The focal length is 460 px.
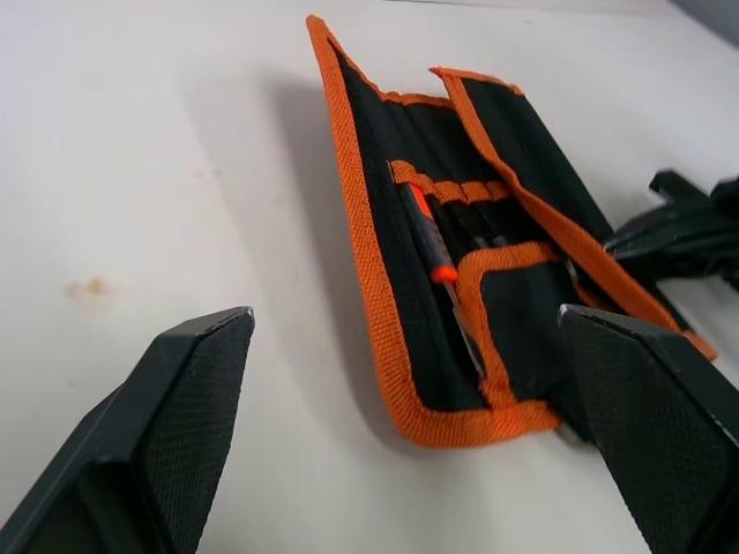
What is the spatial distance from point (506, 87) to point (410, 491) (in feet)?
0.666

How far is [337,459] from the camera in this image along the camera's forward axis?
120 mm

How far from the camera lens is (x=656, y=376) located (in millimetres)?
69

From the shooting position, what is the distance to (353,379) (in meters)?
0.135

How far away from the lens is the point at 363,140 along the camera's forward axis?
167 millimetres

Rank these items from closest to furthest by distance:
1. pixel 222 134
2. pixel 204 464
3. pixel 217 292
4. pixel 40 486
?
pixel 40 486 < pixel 204 464 < pixel 217 292 < pixel 222 134

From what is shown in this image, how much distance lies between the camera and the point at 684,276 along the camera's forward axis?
0.633 feet

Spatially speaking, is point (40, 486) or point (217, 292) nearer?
point (40, 486)

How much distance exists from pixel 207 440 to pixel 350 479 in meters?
0.053

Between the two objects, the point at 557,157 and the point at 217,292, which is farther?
the point at 557,157

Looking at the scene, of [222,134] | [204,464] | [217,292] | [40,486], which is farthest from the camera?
[222,134]

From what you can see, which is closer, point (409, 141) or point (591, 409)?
point (591, 409)

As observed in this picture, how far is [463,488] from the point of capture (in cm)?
12.5

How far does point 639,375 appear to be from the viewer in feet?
0.240

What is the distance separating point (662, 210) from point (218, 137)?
18.9cm

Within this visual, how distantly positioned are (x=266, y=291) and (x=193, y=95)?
97 millimetres

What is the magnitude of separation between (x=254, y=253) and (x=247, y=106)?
0.255 feet

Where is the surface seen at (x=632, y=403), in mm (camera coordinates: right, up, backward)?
(44, -21, -75)

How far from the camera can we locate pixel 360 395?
13.2cm

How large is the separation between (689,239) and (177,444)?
0.201 metres

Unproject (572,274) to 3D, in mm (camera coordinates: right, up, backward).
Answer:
(83, 0, -184)

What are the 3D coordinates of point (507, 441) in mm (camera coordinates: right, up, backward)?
(42, -51, -137)

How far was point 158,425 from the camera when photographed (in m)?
0.061
